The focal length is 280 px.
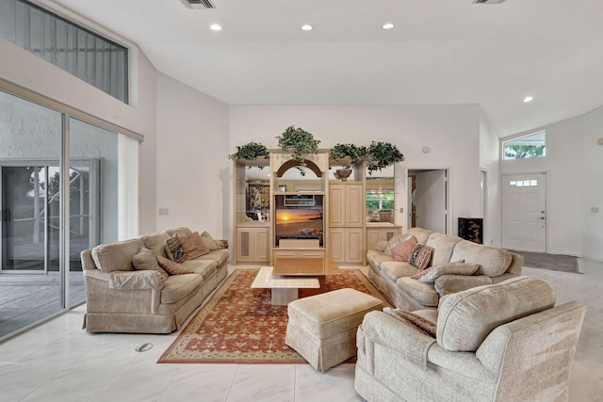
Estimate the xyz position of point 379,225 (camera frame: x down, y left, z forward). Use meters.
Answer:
(0.47, -1.51, 5.36)

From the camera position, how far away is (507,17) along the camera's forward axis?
3.22m

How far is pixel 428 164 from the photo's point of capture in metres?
5.76

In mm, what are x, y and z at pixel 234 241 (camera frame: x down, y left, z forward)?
(775, 1288, 5285)

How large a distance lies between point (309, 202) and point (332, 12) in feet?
9.81

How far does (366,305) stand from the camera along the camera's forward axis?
233 cm

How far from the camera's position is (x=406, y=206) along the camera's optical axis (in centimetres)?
582

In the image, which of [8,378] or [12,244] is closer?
[8,378]

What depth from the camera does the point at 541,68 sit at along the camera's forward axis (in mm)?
4383

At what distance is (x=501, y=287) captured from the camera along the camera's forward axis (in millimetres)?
1484

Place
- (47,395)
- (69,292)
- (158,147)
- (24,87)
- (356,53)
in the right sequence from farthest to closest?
(158,147) > (356,53) > (69,292) > (24,87) > (47,395)

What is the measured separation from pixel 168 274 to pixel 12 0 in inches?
125

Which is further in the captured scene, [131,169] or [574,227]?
[574,227]

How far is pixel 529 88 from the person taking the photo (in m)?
5.02

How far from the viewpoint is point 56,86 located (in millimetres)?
2996

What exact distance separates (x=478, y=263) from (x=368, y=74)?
336 cm

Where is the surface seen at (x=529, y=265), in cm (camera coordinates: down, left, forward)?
(130, -457, 553)

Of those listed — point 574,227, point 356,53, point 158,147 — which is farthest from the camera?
point 574,227

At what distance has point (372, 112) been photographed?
19.0 feet

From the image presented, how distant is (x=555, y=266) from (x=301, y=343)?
5.88m

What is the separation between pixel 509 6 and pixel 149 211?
5549 mm

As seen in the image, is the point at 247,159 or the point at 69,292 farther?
the point at 247,159

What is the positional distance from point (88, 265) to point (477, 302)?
327 cm
